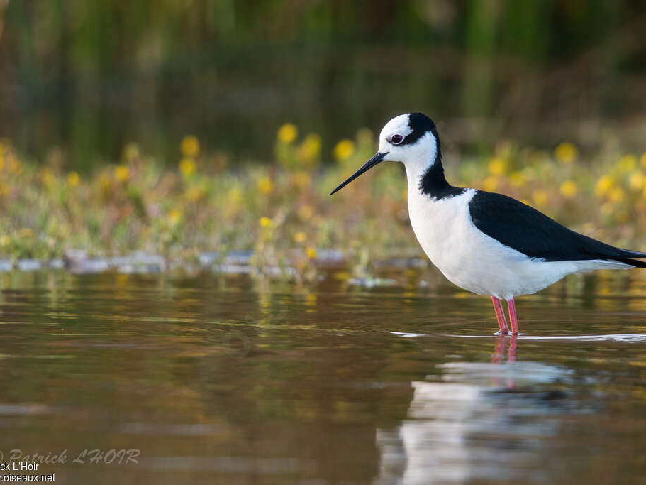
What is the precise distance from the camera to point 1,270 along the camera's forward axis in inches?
374

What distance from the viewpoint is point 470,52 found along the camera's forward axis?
24.4m

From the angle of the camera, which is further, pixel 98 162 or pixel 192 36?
pixel 192 36

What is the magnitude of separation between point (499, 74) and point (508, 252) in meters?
16.3

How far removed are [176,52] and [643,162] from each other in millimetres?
14689

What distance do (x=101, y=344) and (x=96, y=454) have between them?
6.80ft

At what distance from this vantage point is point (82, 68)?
24.7m

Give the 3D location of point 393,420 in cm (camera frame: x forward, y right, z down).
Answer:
(511, 26, 65)

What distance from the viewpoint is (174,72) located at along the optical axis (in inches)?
1061

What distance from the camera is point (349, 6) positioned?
2300 cm

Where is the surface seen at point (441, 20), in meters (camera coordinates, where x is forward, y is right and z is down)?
(23.40, 1.97, -3.70)

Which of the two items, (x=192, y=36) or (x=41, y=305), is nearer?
(x=41, y=305)

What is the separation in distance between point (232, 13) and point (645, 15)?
23.1 feet

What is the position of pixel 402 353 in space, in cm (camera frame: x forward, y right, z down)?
(652, 37, 51)

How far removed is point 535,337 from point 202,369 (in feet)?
6.12

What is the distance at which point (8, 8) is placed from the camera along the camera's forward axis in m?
21.9

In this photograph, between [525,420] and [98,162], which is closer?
[525,420]

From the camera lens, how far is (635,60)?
84.4 ft

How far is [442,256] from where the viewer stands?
719 cm

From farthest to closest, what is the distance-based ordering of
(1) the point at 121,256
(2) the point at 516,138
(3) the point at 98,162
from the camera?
1. (2) the point at 516,138
2. (3) the point at 98,162
3. (1) the point at 121,256

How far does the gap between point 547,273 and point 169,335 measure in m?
1.97

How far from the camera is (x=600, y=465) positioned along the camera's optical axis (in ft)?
14.7

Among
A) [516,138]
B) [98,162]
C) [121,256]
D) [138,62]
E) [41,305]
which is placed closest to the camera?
[41,305]
